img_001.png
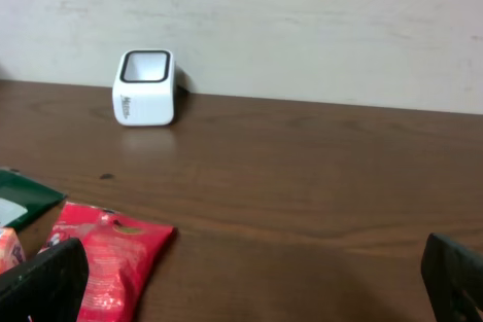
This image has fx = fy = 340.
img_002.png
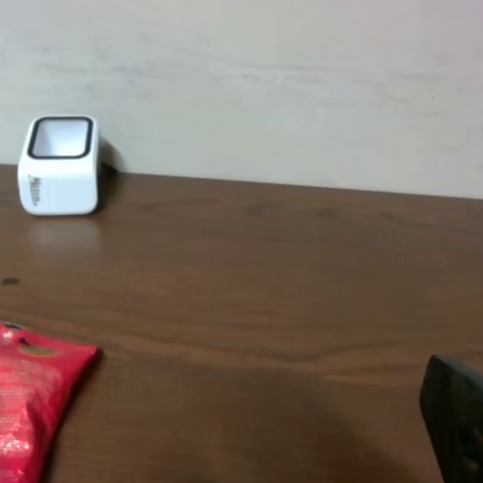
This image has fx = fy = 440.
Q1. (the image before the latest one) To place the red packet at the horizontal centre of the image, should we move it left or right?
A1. Right

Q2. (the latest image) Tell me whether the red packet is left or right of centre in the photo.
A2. Left

